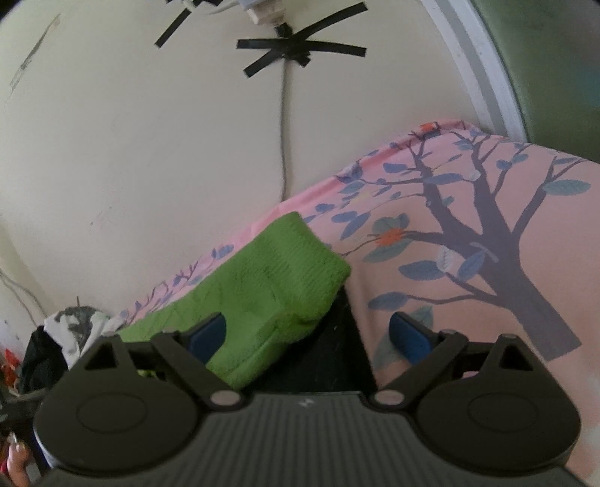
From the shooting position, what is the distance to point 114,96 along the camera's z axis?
15.25 inches

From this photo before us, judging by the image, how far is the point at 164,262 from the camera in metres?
0.533

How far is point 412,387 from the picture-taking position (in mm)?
61

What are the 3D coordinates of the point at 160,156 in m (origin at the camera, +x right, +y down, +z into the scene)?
(-0.285, -0.183, 0.446)

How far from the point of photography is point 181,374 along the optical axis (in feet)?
0.211

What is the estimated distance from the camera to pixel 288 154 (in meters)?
0.442

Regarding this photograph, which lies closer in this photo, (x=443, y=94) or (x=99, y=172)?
(x=443, y=94)

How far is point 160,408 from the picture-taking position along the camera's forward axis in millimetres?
48

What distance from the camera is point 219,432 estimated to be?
45 millimetres

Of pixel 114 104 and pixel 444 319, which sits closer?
pixel 444 319

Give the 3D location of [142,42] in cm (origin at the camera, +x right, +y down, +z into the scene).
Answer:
(-32.7, -40.9, 34.4)

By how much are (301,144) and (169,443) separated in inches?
17.71

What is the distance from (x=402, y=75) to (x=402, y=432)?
0.472 m

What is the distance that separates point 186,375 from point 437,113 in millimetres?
481

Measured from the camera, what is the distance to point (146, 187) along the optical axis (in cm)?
47.0

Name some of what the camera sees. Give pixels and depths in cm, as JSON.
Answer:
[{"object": "bare sheet", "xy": [488, 318], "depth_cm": 11.8}]

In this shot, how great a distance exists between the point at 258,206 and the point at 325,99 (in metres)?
0.216

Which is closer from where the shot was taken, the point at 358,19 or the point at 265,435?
the point at 265,435
